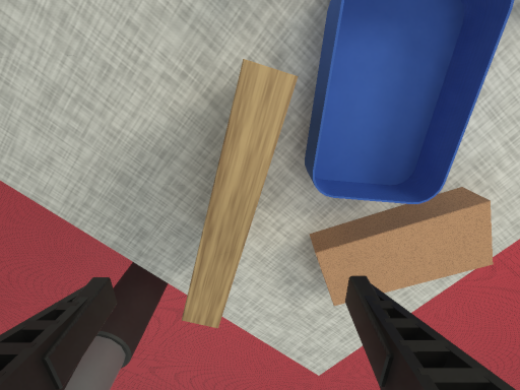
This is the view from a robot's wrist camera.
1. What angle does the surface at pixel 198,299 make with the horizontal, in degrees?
0
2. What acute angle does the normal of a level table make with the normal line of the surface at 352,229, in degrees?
90
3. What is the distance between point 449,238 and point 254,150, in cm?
25.6
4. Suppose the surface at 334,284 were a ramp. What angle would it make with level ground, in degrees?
0
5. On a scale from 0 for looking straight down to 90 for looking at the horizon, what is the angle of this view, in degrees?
23
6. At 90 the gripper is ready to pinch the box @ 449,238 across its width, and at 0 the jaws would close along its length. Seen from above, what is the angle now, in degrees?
21
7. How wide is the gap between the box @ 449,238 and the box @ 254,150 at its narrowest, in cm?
8.9
